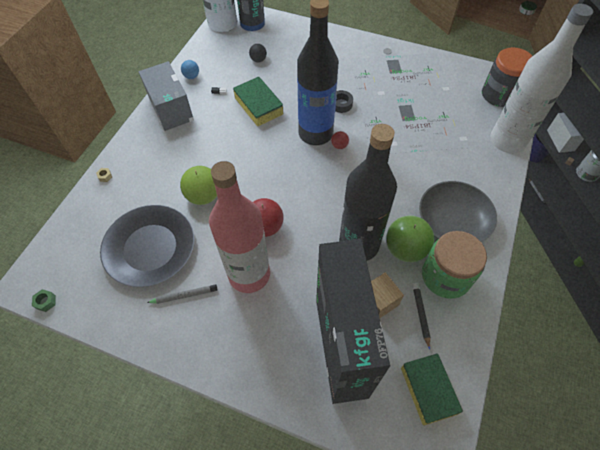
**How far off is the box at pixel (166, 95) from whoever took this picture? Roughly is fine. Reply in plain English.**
From where the picture was taken, the box at pixel (166, 95) is about 0.94 meters away.

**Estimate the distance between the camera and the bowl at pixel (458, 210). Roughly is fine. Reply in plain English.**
Measured from the camera, the bowl at pixel (458, 210) is 0.88 meters away.

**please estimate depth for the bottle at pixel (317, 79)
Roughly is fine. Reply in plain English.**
The bottle at pixel (317, 79) appears at a camera distance of 0.82 meters.

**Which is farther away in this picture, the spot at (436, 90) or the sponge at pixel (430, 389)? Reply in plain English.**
Between the spot at (436, 90) and the sponge at pixel (430, 389), the greater distance from the camera belongs to the spot at (436, 90).

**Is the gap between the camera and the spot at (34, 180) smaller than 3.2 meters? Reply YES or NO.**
YES

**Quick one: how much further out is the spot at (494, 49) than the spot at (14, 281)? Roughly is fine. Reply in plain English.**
Compared with the spot at (14, 281), the spot at (494, 49) is farther from the lens by 1.60 meters.

